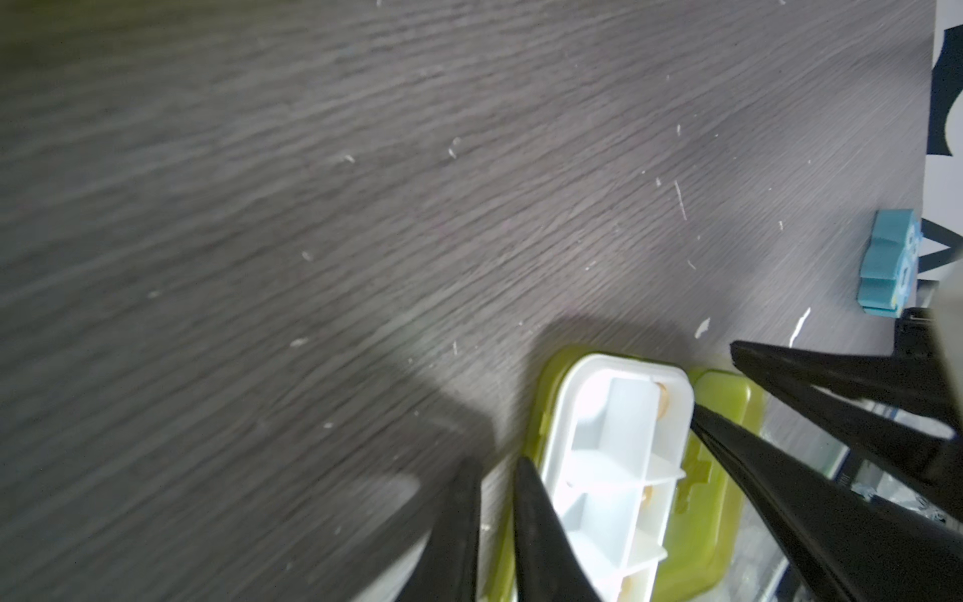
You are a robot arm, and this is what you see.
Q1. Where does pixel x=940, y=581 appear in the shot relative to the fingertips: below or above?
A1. Below.

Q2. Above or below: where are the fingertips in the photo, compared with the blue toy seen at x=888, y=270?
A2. Below.

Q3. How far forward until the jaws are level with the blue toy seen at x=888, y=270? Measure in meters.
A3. 0.164 m.

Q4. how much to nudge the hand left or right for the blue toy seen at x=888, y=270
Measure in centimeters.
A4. 29.4 cm right.

